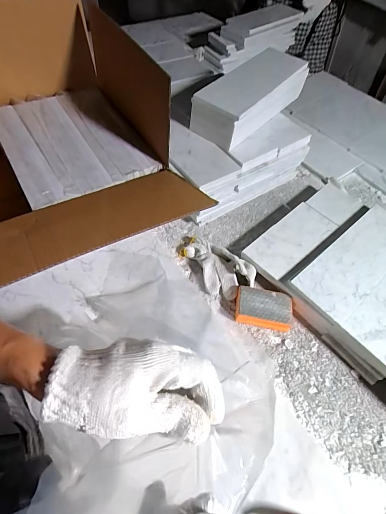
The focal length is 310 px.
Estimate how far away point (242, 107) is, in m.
0.624
